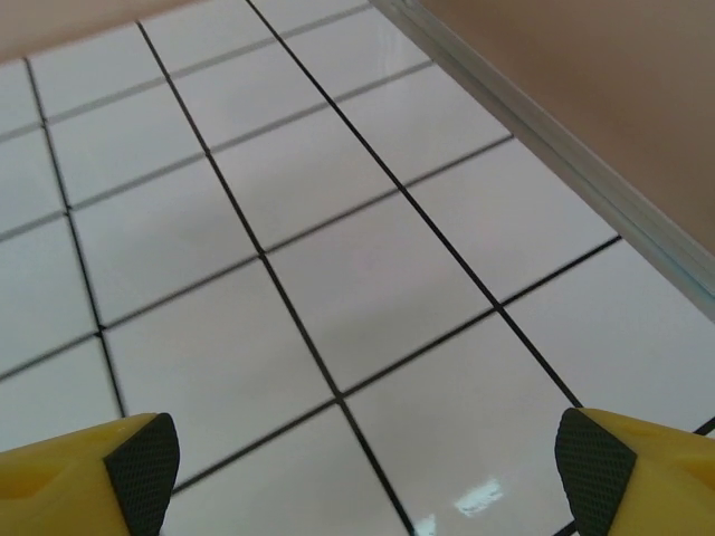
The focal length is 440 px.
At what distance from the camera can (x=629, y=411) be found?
0.703 ft

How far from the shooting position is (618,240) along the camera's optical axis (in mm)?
265

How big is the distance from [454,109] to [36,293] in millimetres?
304

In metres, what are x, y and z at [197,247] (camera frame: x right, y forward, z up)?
(-0.100, 0.274, 0.016)

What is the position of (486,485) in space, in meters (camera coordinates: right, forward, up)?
(0.059, 0.201, -0.097)

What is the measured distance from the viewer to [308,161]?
308mm

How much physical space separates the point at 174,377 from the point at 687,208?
1.046ft

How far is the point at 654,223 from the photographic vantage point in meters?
0.270

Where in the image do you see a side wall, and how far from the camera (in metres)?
(580, 99), 0.323 metres

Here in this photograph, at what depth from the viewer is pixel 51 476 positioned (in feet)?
0.223

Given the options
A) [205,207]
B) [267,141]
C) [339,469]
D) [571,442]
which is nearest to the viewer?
[571,442]

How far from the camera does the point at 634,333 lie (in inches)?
9.23

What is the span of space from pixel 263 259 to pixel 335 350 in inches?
2.92

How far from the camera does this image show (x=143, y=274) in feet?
0.871

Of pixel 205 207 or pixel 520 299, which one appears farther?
pixel 205 207

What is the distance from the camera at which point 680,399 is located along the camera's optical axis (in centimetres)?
21.6

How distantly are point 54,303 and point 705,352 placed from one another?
0.363 m

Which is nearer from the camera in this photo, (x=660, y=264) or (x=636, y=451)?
(x=636, y=451)
